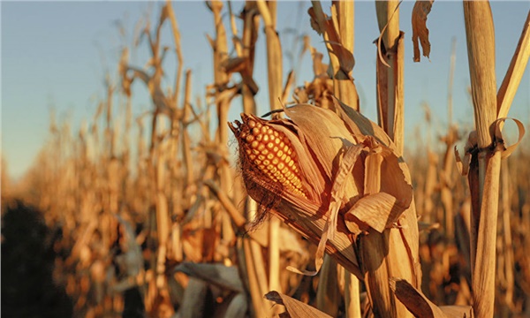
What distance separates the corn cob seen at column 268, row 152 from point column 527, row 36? 26.2 centimetres
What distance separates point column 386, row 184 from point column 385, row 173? 1.0 centimetres
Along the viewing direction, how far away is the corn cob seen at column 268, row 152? 74.1 centimetres from the camera.
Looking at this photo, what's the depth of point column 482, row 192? I'd say 75.4 centimetres.
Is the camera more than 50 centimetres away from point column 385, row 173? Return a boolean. true
